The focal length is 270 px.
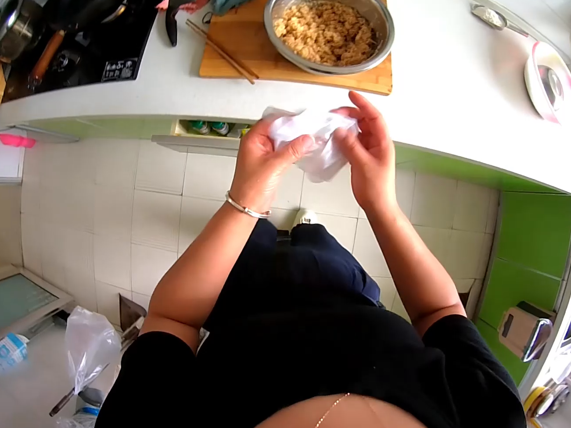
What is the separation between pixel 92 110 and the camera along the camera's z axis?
0.581 metres

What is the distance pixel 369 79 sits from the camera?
0.521 meters

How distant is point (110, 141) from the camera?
1.225 metres

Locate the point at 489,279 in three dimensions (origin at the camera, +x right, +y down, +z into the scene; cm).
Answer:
(123.8, 41.2, 126.2)

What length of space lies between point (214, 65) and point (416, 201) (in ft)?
3.959

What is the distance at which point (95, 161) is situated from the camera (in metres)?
1.216

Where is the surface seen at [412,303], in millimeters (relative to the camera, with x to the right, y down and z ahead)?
(187, 134, 351)

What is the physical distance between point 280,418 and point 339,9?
0.700m

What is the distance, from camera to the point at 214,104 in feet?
1.786

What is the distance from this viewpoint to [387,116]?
54.1 cm

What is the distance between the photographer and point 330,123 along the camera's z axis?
282 mm

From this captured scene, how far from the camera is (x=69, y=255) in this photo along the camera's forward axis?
4.034ft

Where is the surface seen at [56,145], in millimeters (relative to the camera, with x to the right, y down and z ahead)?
(-1488, -422, 1230)

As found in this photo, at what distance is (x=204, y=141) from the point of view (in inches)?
26.40
